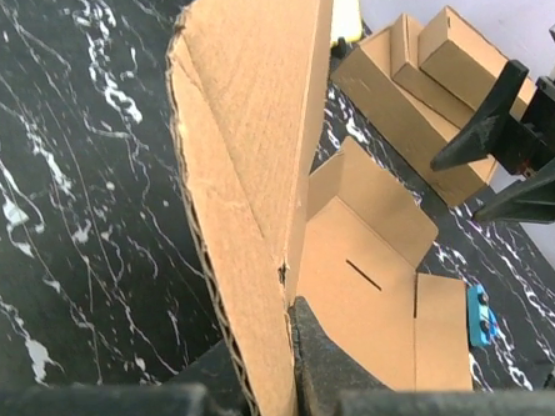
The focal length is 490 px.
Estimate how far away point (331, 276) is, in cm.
48.7
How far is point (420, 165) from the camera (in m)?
0.695
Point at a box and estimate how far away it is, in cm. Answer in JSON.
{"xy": [408, 123], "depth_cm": 67.3}
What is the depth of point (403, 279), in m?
0.558
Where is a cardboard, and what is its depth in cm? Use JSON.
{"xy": [405, 31], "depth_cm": 68.4}
